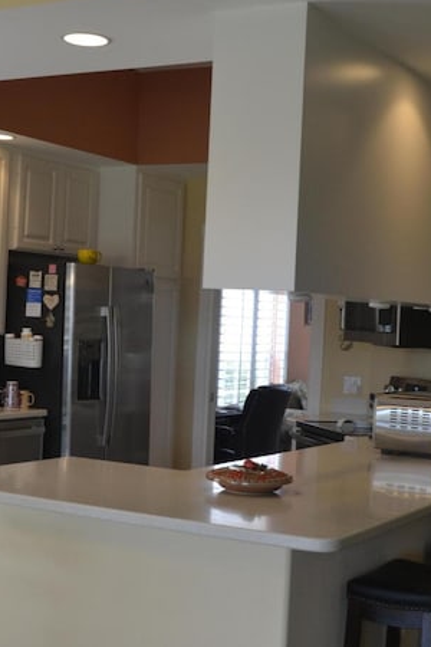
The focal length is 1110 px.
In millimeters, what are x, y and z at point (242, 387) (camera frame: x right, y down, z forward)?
(221, 532, 9296)

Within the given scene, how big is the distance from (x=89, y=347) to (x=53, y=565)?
272 centimetres

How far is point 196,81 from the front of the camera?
677 cm

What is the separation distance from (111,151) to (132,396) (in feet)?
4.79

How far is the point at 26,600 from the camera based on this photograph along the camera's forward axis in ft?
11.7

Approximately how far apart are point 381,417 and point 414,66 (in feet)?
5.09

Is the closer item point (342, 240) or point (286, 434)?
point (342, 240)

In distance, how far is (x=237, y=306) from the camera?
9171 millimetres

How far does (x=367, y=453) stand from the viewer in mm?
4819

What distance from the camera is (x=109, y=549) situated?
339 centimetres

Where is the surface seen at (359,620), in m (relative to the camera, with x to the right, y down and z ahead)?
(0.43, 0.89, 3.35)

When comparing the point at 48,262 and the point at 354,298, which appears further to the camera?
the point at 48,262

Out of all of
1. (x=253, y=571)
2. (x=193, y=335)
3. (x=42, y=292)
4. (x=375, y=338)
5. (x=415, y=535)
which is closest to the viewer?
(x=253, y=571)

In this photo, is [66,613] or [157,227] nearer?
[66,613]

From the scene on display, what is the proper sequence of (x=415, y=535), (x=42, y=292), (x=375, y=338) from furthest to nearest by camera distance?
(x=42, y=292), (x=375, y=338), (x=415, y=535)

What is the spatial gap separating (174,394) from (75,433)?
1475 millimetres

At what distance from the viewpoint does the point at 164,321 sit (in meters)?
7.38

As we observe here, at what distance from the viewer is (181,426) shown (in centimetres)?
749

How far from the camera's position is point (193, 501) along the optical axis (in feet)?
10.8

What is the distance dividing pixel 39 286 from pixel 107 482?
273 centimetres

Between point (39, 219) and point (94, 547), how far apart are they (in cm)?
331

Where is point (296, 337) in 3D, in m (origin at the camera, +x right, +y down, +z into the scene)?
(0.76, 0.13, 10.41)

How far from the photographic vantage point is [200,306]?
7425mm
